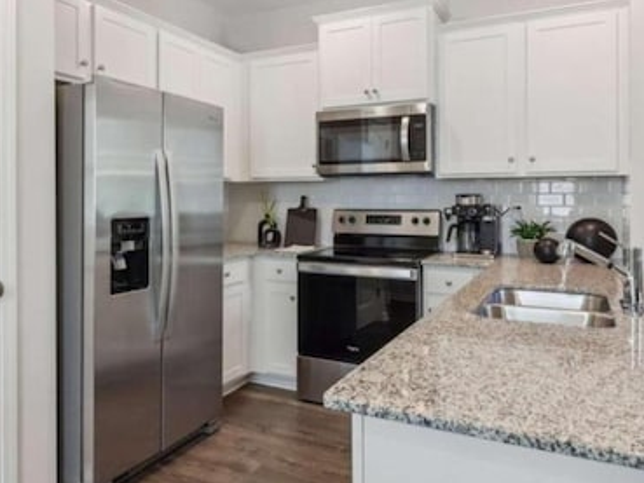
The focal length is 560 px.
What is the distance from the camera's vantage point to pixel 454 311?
170 cm

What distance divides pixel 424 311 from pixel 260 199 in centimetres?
170

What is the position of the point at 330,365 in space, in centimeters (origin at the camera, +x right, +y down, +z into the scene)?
(4, 75, 345)

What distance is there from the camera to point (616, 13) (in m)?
3.11

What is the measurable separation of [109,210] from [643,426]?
1.97 meters

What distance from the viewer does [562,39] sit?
323cm

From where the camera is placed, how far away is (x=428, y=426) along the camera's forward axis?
90 cm

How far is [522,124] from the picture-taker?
336 cm

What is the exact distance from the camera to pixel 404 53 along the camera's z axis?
344 centimetres

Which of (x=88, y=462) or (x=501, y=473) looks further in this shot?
(x=88, y=462)

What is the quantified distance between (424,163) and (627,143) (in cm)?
106

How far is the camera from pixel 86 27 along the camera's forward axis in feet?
8.85

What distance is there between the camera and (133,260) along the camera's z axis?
2441 millimetres

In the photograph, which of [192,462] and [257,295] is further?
[257,295]

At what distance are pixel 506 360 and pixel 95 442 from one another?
1775 mm

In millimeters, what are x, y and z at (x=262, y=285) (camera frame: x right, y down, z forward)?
(-398, 283, 3700)

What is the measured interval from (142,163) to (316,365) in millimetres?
1715

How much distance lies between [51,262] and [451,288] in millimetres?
2074

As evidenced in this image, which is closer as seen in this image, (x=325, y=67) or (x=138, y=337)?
(x=138, y=337)

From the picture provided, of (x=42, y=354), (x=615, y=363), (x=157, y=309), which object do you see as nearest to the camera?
(x=615, y=363)

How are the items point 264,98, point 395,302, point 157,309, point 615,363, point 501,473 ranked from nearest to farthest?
point 501,473 < point 615,363 < point 157,309 < point 395,302 < point 264,98

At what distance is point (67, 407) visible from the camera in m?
2.29

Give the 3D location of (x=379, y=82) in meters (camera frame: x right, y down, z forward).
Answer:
(0.35, -1.00, 3.51)
